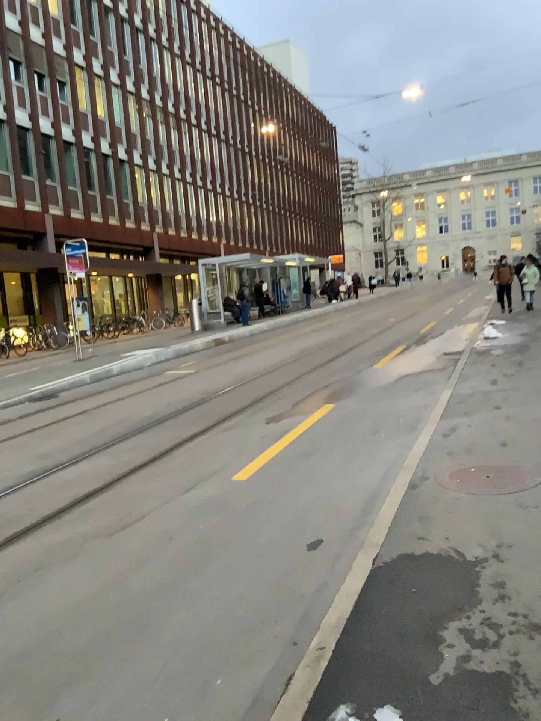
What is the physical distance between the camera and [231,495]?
16.3ft

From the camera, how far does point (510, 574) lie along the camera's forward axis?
3.01 metres

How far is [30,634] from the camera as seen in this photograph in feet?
10.4

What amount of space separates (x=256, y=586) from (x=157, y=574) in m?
0.68

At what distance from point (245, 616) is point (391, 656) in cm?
90

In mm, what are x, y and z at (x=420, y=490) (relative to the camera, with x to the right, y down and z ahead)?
(1092, 998, 4359)

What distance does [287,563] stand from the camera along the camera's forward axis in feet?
12.0

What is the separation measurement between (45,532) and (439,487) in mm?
2954

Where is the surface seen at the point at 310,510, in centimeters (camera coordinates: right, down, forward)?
(30, 117, 446)

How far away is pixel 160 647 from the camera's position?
2924 mm

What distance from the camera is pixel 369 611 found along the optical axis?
2.88 meters

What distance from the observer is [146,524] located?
179 inches

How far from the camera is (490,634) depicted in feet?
8.35

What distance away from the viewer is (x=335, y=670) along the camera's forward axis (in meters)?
2.47

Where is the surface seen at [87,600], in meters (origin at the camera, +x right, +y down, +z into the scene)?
(-1.05, 1.43, 3.48)
